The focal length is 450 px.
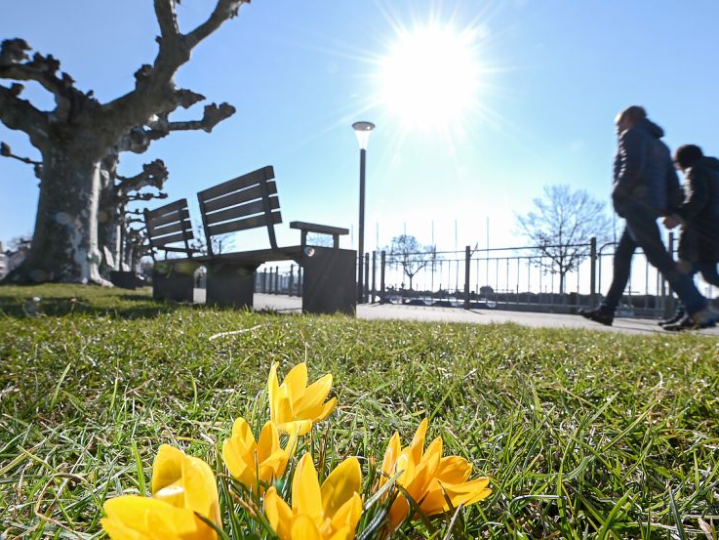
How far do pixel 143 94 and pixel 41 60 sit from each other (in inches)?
127

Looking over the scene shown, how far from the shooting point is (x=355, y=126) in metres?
11.2

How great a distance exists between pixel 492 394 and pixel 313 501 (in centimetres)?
104

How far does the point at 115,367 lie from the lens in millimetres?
1521

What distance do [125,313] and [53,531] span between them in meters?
3.25

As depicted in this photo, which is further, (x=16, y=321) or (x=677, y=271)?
(x=677, y=271)

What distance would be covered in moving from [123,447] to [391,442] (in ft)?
2.22

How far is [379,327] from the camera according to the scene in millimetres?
3022

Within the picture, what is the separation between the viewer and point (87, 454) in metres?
0.85

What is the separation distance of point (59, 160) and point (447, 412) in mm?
13081

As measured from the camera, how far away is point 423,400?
4.15 ft

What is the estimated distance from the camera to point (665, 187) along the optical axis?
464cm

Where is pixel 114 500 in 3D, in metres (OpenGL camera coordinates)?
(-0.15, -0.14, -0.27)

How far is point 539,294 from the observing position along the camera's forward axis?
1331cm

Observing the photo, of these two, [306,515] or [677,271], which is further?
[677,271]

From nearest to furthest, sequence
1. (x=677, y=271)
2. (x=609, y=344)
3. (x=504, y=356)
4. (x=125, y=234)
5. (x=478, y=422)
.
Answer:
(x=478, y=422)
(x=504, y=356)
(x=609, y=344)
(x=677, y=271)
(x=125, y=234)

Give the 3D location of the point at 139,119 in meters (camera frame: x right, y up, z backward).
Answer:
(-5.60, 3.84, -11.68)

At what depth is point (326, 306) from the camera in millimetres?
4988

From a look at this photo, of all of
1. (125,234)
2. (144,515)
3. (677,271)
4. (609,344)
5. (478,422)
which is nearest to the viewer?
(144,515)

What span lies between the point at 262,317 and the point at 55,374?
1.97m

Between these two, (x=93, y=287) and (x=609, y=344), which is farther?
(x=93, y=287)

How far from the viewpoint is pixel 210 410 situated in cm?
112

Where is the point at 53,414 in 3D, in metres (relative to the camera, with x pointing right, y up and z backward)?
(-0.75, -0.35, -1.12)
